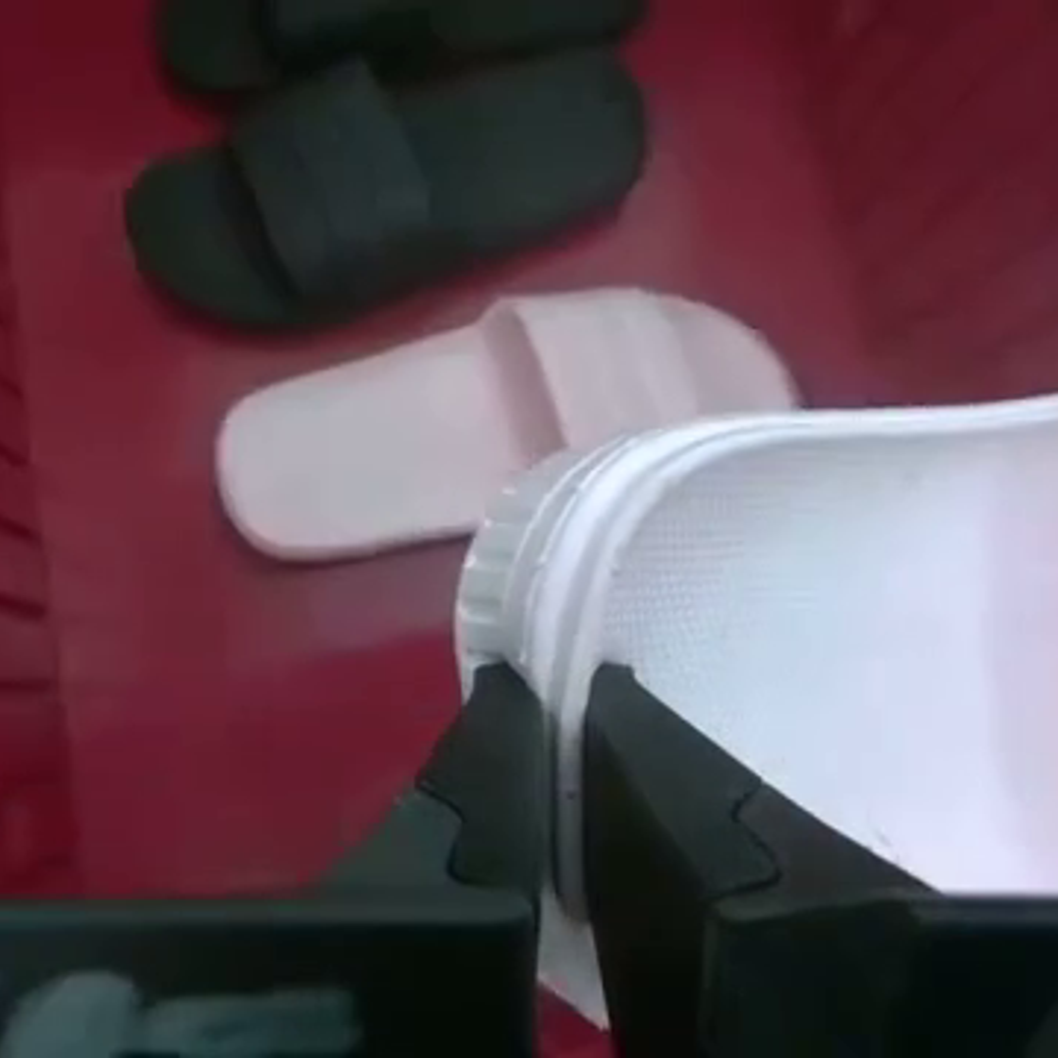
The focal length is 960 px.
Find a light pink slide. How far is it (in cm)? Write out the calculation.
Pixel: (374, 451)
Edges: (227, 513), (738, 321)
Apparent size = sqrt((738 - 227)^2 + (513 - 321)^2) = 546 px
Actual size: about 24.3 cm
Distance from the camera = focal length * actual size / apparent size = 960 * 24.3 / 546 = 42.7 cm
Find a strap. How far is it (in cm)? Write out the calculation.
Pixel: (321, 145)
Edges: (294, 91), (382, 286)
Apparent size = sqrt((382 - 294)^2 + (286 - 91)^2) = 214 px
Actual size: about 8.8 cm
Distance from the camera = focal length * actual size / apparent size = 960 * 8.8 / 214 = 39.5 cm
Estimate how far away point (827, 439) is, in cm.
14.9
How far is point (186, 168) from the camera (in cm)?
41.9
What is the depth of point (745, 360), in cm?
42.5
